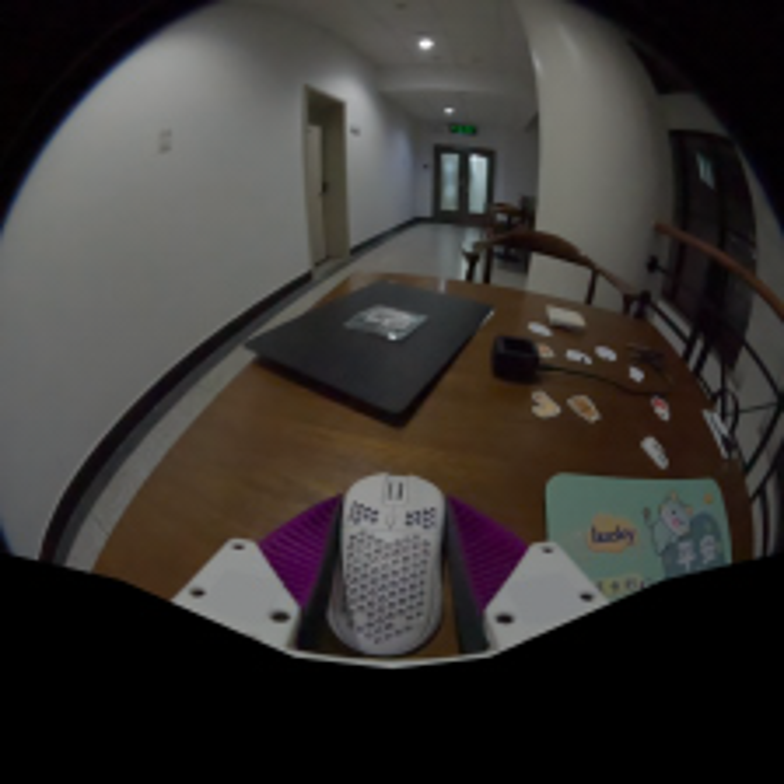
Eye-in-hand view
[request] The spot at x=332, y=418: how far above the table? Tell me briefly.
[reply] The spot at x=332, y=418 is 0.000 meters above the table.
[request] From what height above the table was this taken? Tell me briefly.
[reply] The lens's height over the table is 0.197 meters.
